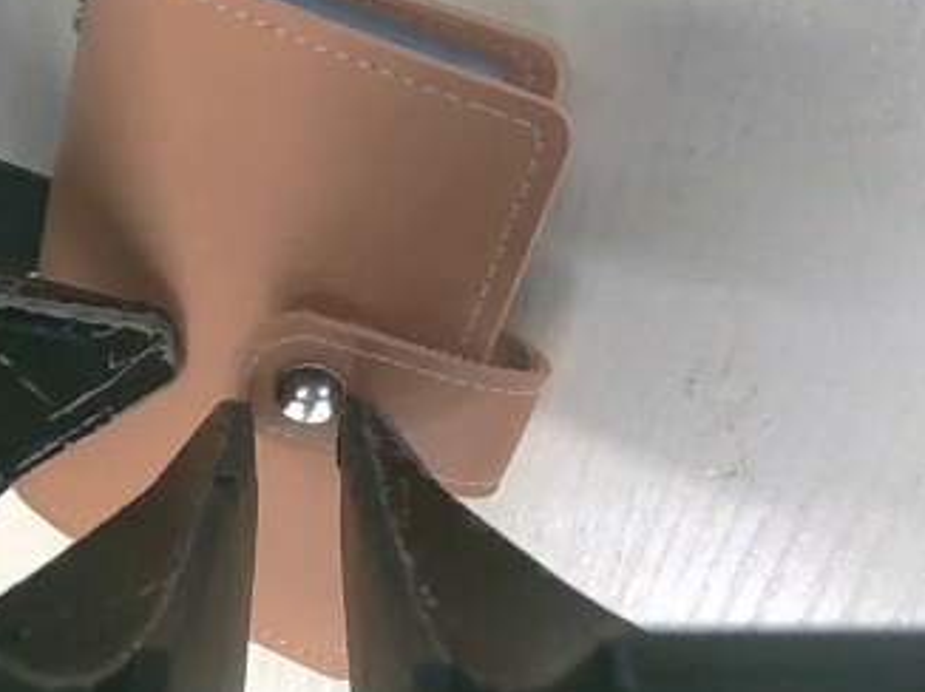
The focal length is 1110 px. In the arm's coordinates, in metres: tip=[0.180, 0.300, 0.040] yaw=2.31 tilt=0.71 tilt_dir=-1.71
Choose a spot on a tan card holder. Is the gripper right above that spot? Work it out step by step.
Tan card holder: pixel (313, 157)
Going straight down, the gripper lands at: (317, 406)
Offset right in the picture ≈ -0.004 m
Offset up in the picture ≈ 0.034 m
Picture right, in the arm's axes = (cos(yaw), sin(yaw)) = (cos(2.31), sin(2.31)) = (-0.674, 0.739)
Picture up, in the arm's axes = (-sin(yaw), cos(yaw)) = (-0.739, -0.674)
Move = offset right · picture right + offset up · picture up = -0.004 · (-0.674, 0.739) + 0.034 · (-0.739, -0.674) = (-0.022, -0.026) m
New position = tip + move = (0.180, 0.300) + (-0.022, -0.026) = (0.158, 0.274) m
Length of the move = √((-0.022)² + (-0.026)²) = 0.034 m
Lined up (within 0.02 m)? 0.034 ≥ 0.02, so no
